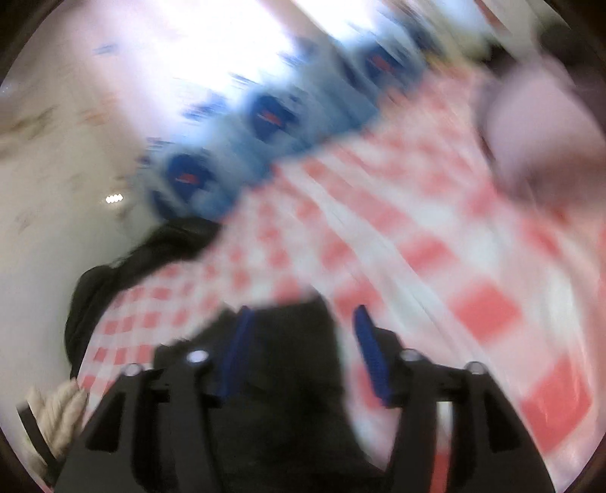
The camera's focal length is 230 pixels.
Estimate the camera's range to the point at (x=121, y=200). Measure in cm. 87.0
Tell me if the point at (x=274, y=104) is nearer to the camera than 180 cm. (Y/N) Y
Compare the point at (x=397, y=396) with the point at (x=234, y=179): which one is closer to the camera? point at (x=397, y=396)
Tell me which of the point at (x=270, y=78) and the point at (x=159, y=225) sits nearer to the lens. point at (x=270, y=78)
Let me check the distance from the point at (x=159, y=225) to the point at (x=274, y=104). Measure in cm. 65.5
200 cm: is the point at (x=249, y=160) farther than that from the camera? (Y/N) N
